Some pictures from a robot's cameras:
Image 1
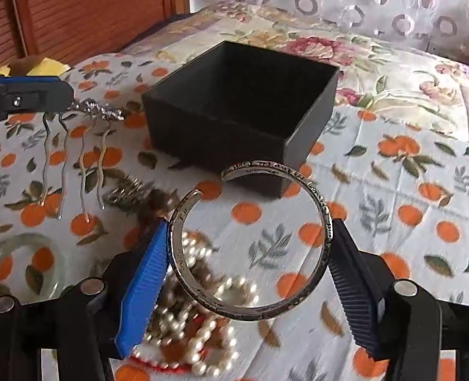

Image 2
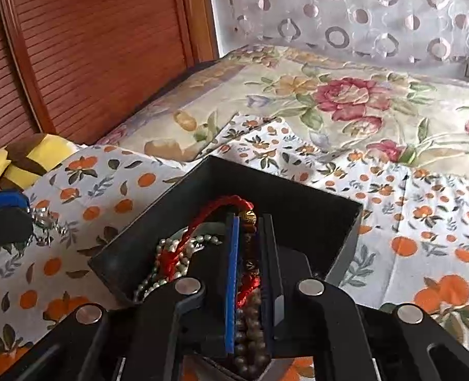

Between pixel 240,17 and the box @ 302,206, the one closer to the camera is the box @ 302,206.
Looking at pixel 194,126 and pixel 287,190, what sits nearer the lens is pixel 287,190.
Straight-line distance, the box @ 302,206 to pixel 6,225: 17.6 cm.
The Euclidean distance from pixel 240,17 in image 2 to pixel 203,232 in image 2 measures 211.8 cm.
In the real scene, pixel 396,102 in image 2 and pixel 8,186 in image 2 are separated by 105.7 cm, point to point.
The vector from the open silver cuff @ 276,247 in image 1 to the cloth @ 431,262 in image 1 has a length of 11.1 cm.
